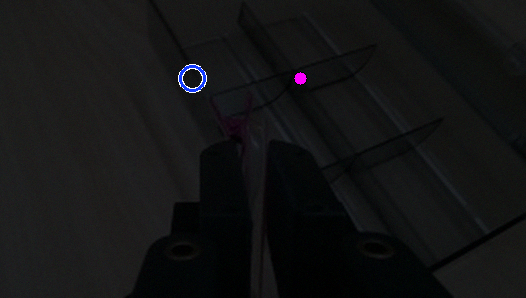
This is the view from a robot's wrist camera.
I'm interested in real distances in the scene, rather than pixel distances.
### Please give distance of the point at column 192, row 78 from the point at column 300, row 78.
7.2 cm

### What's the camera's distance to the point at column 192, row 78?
20.6 cm

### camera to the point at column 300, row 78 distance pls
25.4 cm

